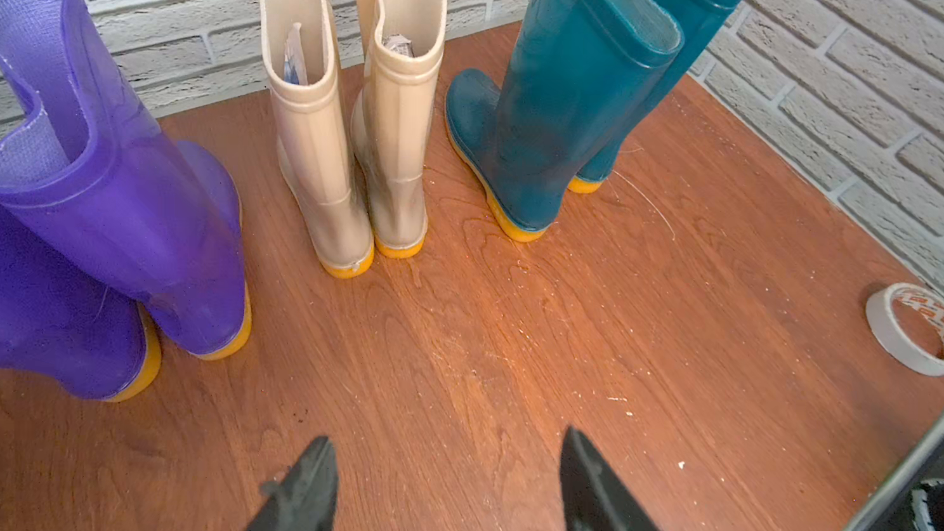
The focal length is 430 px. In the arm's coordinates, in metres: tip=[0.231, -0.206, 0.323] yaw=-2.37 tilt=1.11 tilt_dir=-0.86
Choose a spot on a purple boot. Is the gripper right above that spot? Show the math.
Purple boot: at (125, 198)
Where the gripper would land: (413, 514)
Gap right in the image ≈ -0.151 m
Gap up in the image ≈ 0.109 m
Image right, in the arm's axes = (cos(yaw), sin(yaw)) = (cos(-2.37), sin(-2.37)) = (-0.717, -0.697)
Image up, in the arm's axes = (-sin(yaw), cos(yaw)) = (0.697, -0.717)
Move = gap right × image right + gap up × image up = -0.151 × (-0.717, -0.697) + 0.109 × (0.697, -0.717) = (0.184, 0.027) m
Goal = tip + move = (0.231, -0.206) + (0.184, 0.027) = (0.415, -0.179) m
Distance to move = √(0.184² + 0.027²) = 0.186 m
Lined up (within 0.02 m)? 0.186 ≥ 0.02, so no
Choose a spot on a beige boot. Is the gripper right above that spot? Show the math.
Beige boot: at (311, 145)
Where the gripper would land: (413, 514)
Gap right in the image ≈ -0.077 m
Gap up in the image ≈ 0.167 m
Image right, in the arm's axes = (cos(yaw), sin(yaw)) = (cos(-2.37), sin(-2.37)) = (-0.717, -0.697)
Image up, in the arm's axes = (-sin(yaw), cos(yaw)) = (0.697, -0.717)
Move = gap right × image right + gap up × image up = -0.077 × (-0.717, -0.697) + 0.167 × (0.697, -0.717) = (0.172, -0.066) m
Goal = tip + move = (0.231, -0.206) + (0.172, -0.066) = (0.403, -0.272) m
Distance to move = √(0.172² + (-0.066)²) = 0.184 m
Lined up (within 0.02 m)? 0.184 ≥ 0.02, so no
